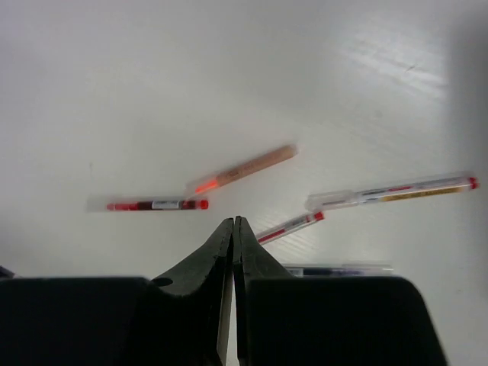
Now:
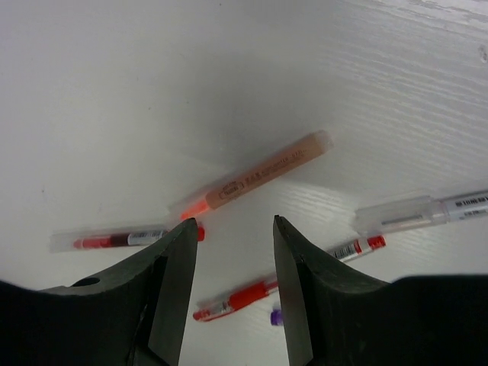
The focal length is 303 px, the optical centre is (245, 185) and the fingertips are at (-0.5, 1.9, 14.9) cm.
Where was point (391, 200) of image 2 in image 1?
[329, 189]
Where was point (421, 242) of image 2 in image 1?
[344, 215]
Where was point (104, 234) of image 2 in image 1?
[132, 201]
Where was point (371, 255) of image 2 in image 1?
[316, 224]
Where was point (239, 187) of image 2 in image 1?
[239, 173]
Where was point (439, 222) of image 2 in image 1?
[354, 204]
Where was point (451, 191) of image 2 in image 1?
[363, 187]
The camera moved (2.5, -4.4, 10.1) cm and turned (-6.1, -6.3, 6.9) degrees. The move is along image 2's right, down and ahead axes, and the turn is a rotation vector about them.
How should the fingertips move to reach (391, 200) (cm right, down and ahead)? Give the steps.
Same point in image 1: (329, 189)
Lens distortion: small
Without the rotation = (329, 189) rotated by (6.1, 6.3, -6.9) degrees = (365, 144)
Parallax in y = 144 - 200 = -56 px
Pixels from centre = 144 - 185 = -41 px
Depth = (focal length * move down - pixels from centre * move ahead) / parallax = (303 * (-4.4) - (-41) * 10.1) / (-56) = (-1333.2 - (-414.1)) / (-56) = -919.1 / (-56) = 16.4 cm
Right of the camera = (x - centre x) * depth / focal length = (391 - 245) * 16.4 / 303 = 7.9 cm
Down from the camera = (y - centre y) * depth / focal length = (200 - 185) * 16.4 / 303 = 0.8 cm
Offset = (right, down, depth) - fingertips = (7.9, 0.8, 16.4) - (-0.5, 1.9, 14.9) = (8.4, -1.1, 1.5) cm
Between the fingers? no
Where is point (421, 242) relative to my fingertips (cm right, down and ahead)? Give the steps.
Same point in image 1: (344, 215)
Lens distortion: small
Without the rotation = (344, 215) rotated by (6.1, 6.3, -6.9) degrees = (383, 169)
Parallax in y = 169 - 242 = -73 px
Pixels from centre = 169 - 185 = -16 px
Depth = (focal length * move down - pixels from centre * move ahead) / parallax = (303 * (-4.4) - (-16) * 10.1) / (-73) = (-1333.2 - (-161.6)) / (-73) = -1171.6 / (-73) = 16.0 cm
Right of the camera = (x - centre x) * depth / focal length = (421 - 245) * 16.0 / 303 = 9.3 cm
Down from the camera = (y - centre y) * depth / focal length = (242 - 185) * 16.0 / 303 = 3.0 cm
Offset = (right, down, depth) - fingertips = (9.3, 3.0, 16.0) - (-0.5, 1.9, 14.9) = (9.8, 1.1, 1.1) cm
Between the fingers? no
